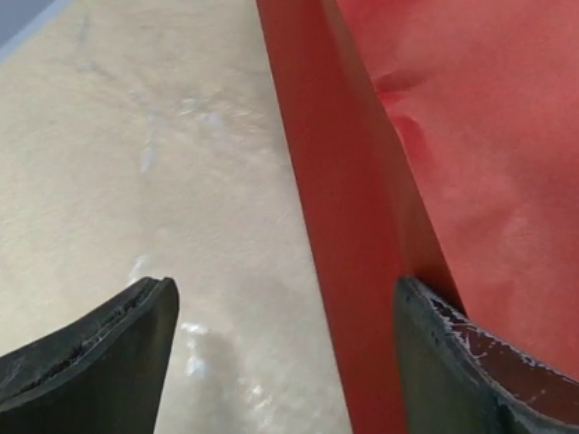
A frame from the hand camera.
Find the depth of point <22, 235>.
20.8 centimetres
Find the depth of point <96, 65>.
23.3 centimetres
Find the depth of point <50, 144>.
22.1 centimetres
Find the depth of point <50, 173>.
21.6 centimetres
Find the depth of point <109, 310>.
11.6 centimetres
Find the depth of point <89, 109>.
22.6 centimetres
